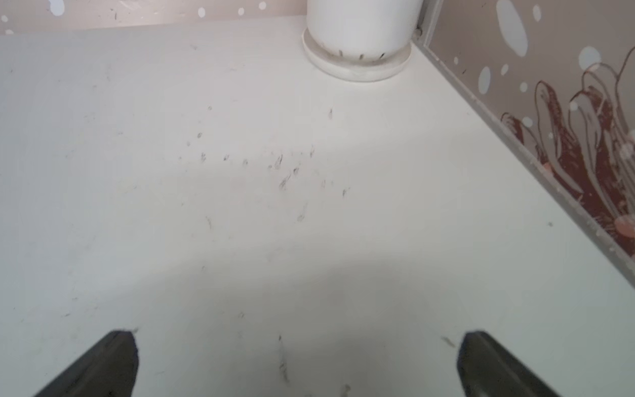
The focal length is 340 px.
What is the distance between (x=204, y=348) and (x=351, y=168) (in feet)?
0.509

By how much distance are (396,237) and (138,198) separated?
17.8cm

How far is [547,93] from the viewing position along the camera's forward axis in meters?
0.335

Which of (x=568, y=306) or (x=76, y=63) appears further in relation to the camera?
(x=76, y=63)

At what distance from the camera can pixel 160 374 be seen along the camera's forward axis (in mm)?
172

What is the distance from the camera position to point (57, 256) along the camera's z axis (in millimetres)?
198

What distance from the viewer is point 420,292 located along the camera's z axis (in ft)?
0.713

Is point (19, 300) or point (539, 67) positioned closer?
point (19, 300)

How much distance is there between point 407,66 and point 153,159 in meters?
0.277

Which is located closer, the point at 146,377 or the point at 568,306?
the point at 146,377

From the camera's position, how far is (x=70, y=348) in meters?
0.173

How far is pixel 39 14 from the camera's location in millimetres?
359

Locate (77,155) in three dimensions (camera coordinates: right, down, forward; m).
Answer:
(-0.181, -0.031, 0.243)

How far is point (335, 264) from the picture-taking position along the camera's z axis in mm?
220

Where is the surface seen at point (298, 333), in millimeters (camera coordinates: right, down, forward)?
(-11, 67, 194)

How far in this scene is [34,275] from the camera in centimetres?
19.0

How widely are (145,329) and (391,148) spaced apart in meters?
0.215

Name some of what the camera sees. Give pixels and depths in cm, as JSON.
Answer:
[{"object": "white utensil holder", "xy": [361, 0], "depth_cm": 27.9}]
